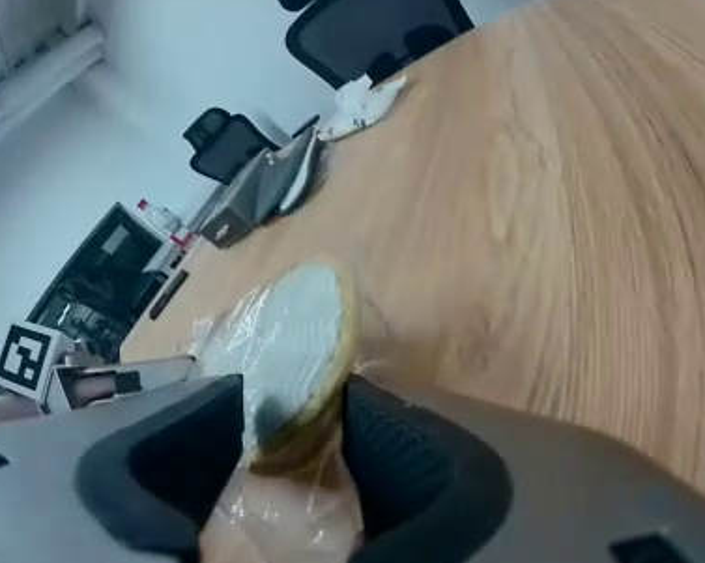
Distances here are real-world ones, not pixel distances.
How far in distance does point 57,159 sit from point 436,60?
3.171 m

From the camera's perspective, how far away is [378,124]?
0.395 m

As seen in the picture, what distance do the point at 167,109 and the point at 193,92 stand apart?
0.432m

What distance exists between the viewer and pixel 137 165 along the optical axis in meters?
2.089

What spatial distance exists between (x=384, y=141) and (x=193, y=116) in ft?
7.367

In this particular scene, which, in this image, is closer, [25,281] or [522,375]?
[522,375]

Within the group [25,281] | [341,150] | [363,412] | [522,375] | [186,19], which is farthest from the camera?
[25,281]

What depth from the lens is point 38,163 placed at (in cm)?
144.7

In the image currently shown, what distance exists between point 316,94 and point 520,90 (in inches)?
61.11

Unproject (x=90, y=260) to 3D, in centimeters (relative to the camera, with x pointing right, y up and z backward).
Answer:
(-244.7, 12.6, -195.8)

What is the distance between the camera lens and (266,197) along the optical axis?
44.2cm

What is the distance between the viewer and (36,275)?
1546 mm

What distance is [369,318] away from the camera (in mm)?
189

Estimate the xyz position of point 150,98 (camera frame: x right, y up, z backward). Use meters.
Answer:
(-1.686, 1.575, -1.709)

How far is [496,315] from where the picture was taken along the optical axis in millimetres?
137

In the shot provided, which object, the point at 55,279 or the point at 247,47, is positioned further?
the point at 55,279

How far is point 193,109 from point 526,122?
238.8cm

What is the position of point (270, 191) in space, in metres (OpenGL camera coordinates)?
(-0.135, 0.150, -0.442)

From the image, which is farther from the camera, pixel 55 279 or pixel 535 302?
pixel 55 279

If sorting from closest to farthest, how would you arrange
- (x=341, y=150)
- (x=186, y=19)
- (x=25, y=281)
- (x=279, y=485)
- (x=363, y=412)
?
1. (x=363, y=412)
2. (x=279, y=485)
3. (x=341, y=150)
4. (x=186, y=19)
5. (x=25, y=281)

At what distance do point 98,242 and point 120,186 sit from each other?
0.602 metres

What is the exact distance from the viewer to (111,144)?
189.8 centimetres

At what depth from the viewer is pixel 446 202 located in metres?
0.206
